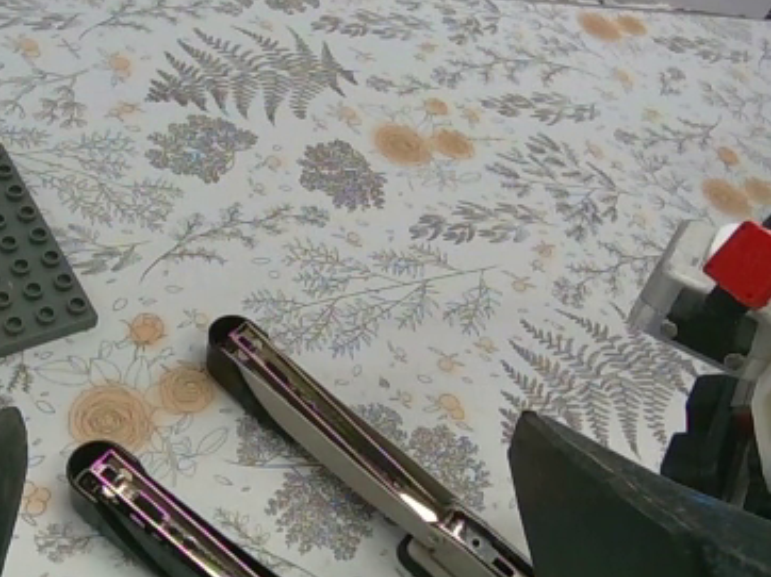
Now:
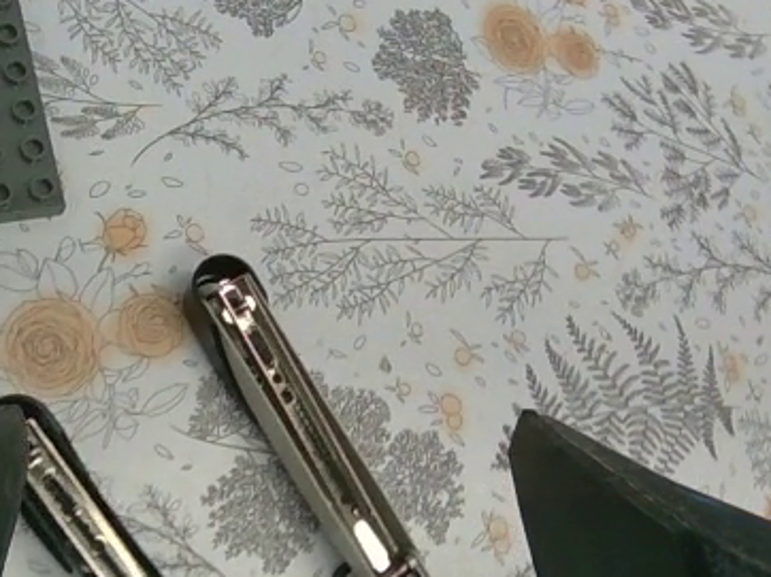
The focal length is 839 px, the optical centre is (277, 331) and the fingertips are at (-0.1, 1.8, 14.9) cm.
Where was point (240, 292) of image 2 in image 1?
[248, 337]
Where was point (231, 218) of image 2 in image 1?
[226, 304]
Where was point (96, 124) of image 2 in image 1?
[106, 262]
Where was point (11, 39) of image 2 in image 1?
[30, 215]
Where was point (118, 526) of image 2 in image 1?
[203, 525]
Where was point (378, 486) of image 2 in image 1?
[410, 461]
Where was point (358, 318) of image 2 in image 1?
[350, 353]
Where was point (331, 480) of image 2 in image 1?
[368, 463]
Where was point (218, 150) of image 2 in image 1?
[202, 261]
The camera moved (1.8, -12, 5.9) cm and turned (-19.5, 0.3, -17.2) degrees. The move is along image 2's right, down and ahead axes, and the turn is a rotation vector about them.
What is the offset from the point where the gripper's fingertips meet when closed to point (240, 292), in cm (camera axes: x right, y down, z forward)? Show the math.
Same point in image 1: (248, 337)
Lens distortion: small
With the camera's turn undone = (248, 337) rotated by (19.5, -0.3, 17.2) degrees = (286, 35)
Shift in y = 35 - 292 = -257 px
Pixels from centre = 35 - 331 = -296 px
Depth = (focal length * move down - pixels from centre * move ahead) / shift = (839 * (-12) - (-296) * 5.9) / (-257) = (-10068 - (-1746.4)) / (-257) = -8321.6 / (-257) = 32.4 cm
Right of the camera = (x - centre x) * depth / focal length = (240 - 277) * 32.4 / 839 = -1.4 cm
Down from the camera = (y - centre y) * depth / focal length = (292 - 331) * 32.4 / 839 = -1.5 cm
Offset = (right, down, depth) - fingertips = (-1.4, -1.5, 32.4) - (-0.1, 1.8, 14.9) = (-1.3, -3.3, 17.5) cm
Between the fingers? no
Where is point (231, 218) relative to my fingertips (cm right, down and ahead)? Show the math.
Same point in image 1: (226, 304)
Lens distortion: small
With the camera's turn undone = (226, 304) rotated by (19.5, -0.3, 17.2) degrees = (274, -9)
Shift in y = -9 - 218 = -227 px
Pixels from centre = -9 - 331 = -340 px
Depth = (focal length * move down - pixels from centre * move ahead) / shift = (839 * (-12) - (-340) * 5.9) / (-227) = (-10068 - (-2006)) / (-227) = -8062 / (-227) = 35.5 cm
Right of the camera = (x - centre x) * depth / focal length = (231 - 277) * 35.5 / 839 = -1.9 cm
Down from the camera = (y - centre y) * depth / focal length = (218 - 331) * 35.5 / 839 = -4.8 cm
Offset = (right, down, depth) - fingertips = (-1.9, -4.8, 35.5) - (-0.1, 1.8, 14.9) = (-1.8, -6.6, 20.6) cm
Between the fingers? no
